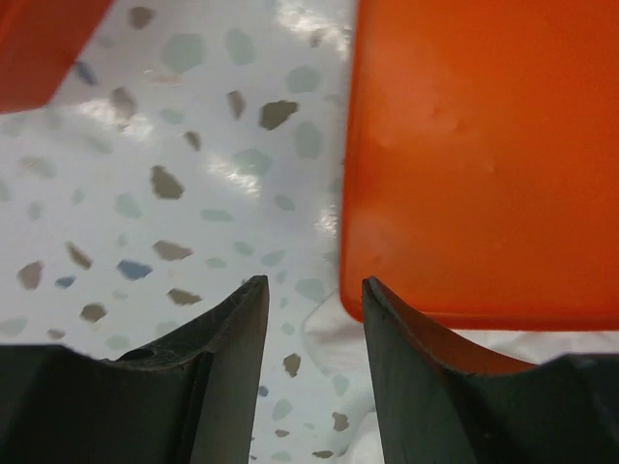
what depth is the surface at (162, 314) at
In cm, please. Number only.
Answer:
23
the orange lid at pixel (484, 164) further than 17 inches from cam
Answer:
No
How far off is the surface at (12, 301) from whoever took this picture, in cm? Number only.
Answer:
22
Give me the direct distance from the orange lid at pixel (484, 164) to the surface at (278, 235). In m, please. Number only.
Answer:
0.11
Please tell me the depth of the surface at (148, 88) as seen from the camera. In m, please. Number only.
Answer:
0.18
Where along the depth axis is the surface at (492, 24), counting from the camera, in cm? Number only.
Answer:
17
